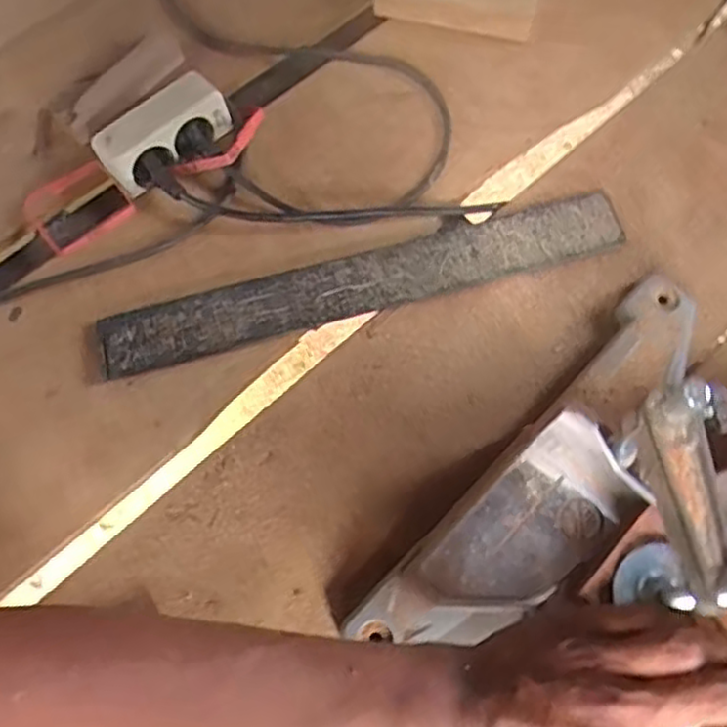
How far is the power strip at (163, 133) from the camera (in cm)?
56.8
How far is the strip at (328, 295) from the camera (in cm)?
54.5
